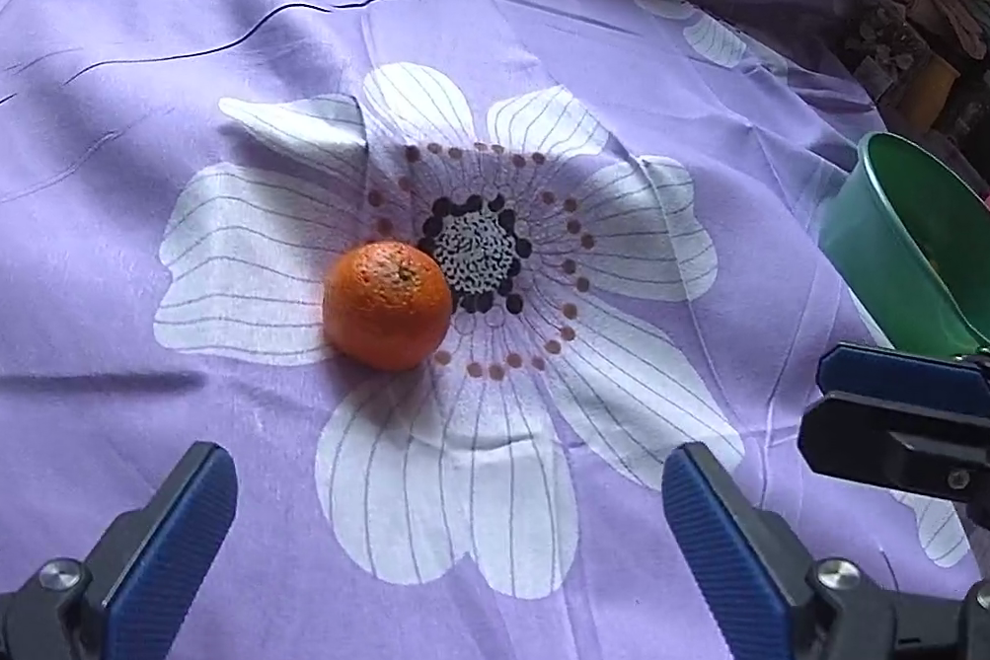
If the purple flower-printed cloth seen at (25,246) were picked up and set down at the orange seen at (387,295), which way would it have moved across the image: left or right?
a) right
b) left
a) right
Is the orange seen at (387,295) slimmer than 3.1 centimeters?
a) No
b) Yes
a) No
